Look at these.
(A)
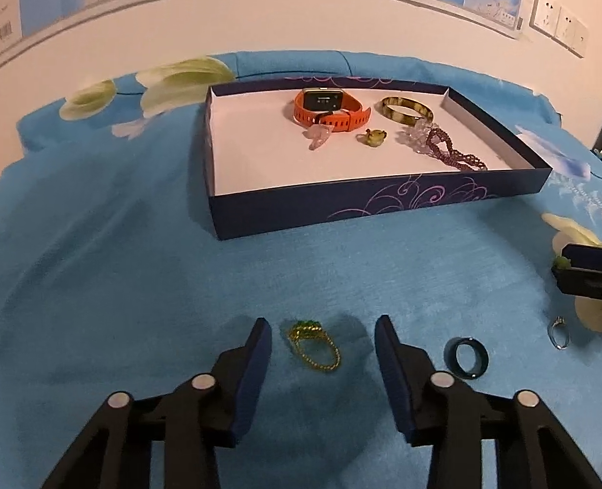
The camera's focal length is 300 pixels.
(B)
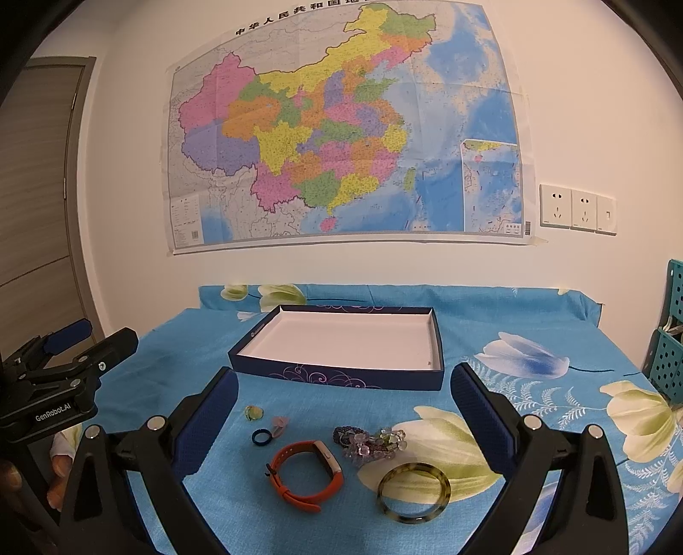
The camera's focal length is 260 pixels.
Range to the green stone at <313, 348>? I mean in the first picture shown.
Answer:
126 mm
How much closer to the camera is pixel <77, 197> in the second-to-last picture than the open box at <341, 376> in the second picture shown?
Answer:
126 mm
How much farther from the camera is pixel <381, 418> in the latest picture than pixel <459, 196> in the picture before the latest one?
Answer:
68 mm
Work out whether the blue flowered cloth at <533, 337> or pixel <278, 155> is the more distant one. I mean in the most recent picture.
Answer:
pixel <278, 155>
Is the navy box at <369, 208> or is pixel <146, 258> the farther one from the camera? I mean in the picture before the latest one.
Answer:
the navy box at <369, 208>
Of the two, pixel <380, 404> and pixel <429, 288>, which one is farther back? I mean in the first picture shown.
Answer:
pixel <429, 288>
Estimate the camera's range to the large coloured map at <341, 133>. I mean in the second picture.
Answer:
455 mm
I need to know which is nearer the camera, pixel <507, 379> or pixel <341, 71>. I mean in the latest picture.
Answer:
pixel <507, 379>
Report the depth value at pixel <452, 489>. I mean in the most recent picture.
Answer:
162 mm
